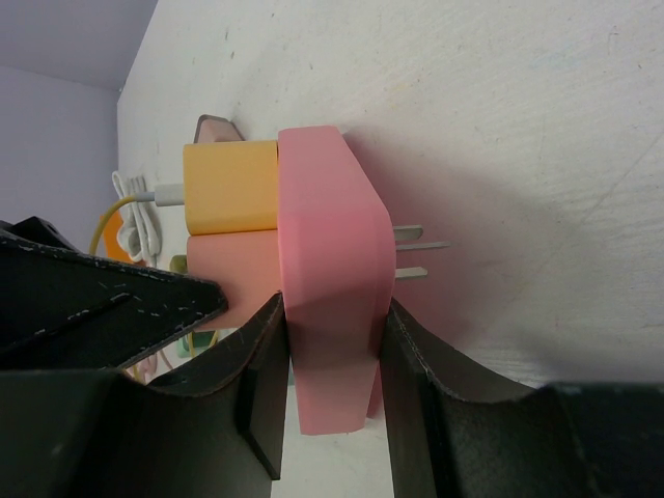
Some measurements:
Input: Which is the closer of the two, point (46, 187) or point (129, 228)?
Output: point (129, 228)
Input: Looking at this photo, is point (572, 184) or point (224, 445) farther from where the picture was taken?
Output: point (572, 184)
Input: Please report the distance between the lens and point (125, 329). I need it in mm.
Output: 152mm
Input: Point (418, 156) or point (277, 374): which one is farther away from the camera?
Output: point (418, 156)
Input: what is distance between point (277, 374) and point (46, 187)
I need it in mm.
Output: 846mm
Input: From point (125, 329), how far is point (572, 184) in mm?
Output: 164mm
